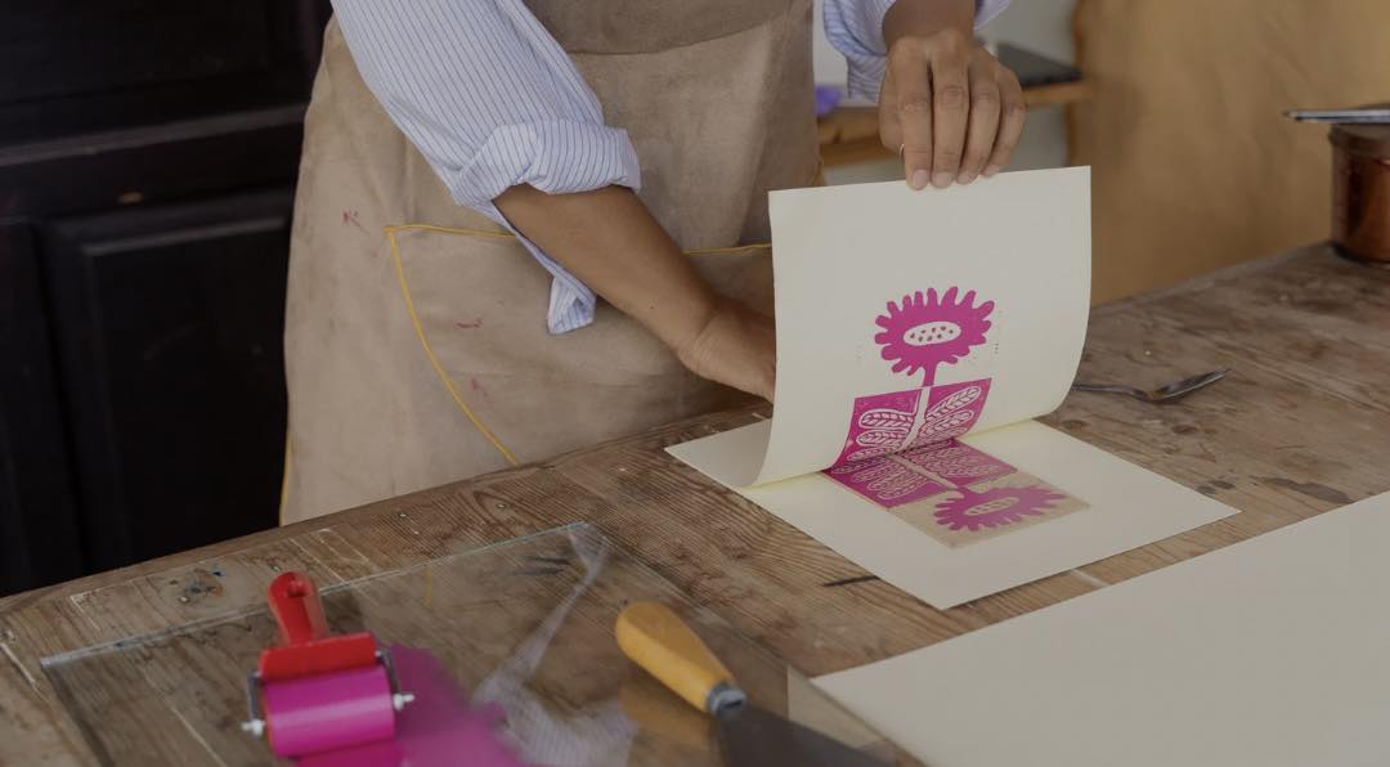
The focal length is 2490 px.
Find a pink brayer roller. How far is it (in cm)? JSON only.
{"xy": [318, 680], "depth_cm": 179.6}
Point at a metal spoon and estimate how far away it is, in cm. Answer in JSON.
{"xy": [1158, 393], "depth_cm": 241.5}
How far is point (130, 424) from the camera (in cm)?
352.2
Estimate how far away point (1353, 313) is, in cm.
266.8
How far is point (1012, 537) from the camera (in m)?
2.127
